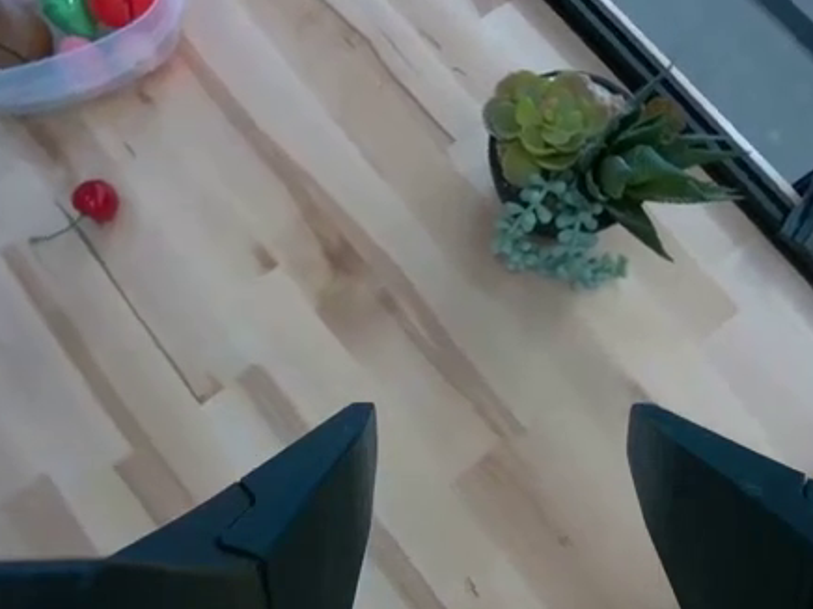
Is the potted succulent @ x=595, y=153 less than 0.14 m from where the fingers end? no
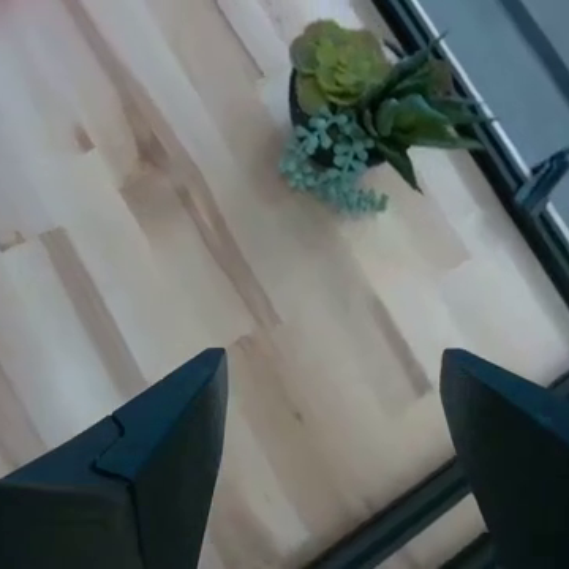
Is the spiky potted plant @ x=373, y=103 less than 0.6 m from where the fingers end? yes
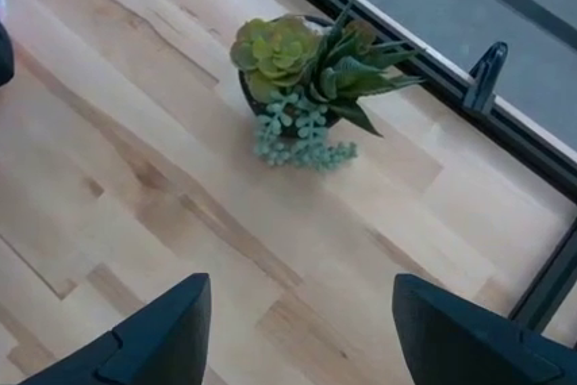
Is the potted succulent @ x=311, y=62 less than 0.49 m from where the fingers end? yes
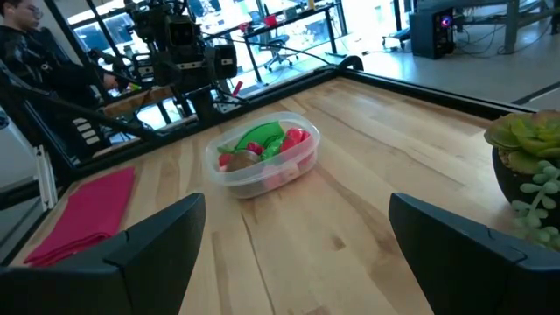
Is the spiky potted plant @ x=521, y=135 less than 0.46 m from where the fingers end? yes
